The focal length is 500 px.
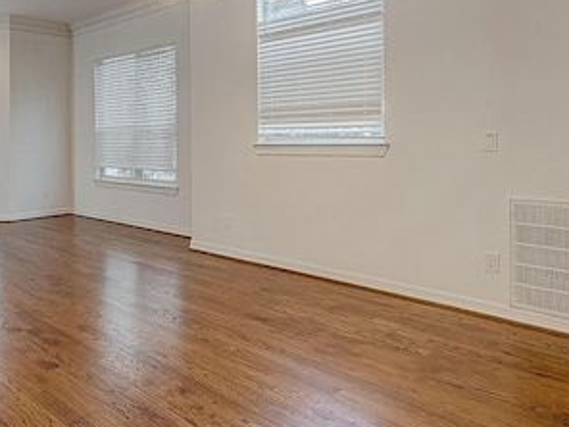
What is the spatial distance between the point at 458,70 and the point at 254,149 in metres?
1.82

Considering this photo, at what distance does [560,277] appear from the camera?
3.42 meters

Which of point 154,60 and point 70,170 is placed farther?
point 70,170

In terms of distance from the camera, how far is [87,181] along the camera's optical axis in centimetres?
712

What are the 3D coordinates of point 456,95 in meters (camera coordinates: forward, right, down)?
(3.57, 1.11, -0.82)

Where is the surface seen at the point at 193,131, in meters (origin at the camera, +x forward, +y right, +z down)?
(5.08, -0.96, -0.86)

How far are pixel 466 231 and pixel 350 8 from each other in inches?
71.7

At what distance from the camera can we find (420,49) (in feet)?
12.0

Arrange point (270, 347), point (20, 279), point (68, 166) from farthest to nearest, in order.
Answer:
point (68, 166) > point (20, 279) > point (270, 347)

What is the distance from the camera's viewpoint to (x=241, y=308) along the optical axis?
11.7 ft

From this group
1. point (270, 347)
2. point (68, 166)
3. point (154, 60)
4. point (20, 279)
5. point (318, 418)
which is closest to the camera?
point (318, 418)

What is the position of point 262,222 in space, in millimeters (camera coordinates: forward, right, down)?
(4676, -236, 56)

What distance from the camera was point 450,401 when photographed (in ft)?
8.34

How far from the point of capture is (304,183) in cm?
435

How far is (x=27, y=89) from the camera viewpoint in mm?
6582

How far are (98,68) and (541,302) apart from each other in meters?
5.84

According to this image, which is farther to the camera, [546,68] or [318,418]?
[546,68]

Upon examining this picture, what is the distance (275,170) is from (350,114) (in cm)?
86

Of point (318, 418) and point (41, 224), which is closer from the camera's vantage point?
point (318, 418)

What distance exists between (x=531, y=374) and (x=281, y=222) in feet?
7.09

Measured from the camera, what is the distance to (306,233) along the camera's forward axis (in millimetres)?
4409

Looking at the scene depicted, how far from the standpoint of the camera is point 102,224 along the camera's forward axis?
6666 millimetres

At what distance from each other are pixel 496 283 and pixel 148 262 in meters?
2.78
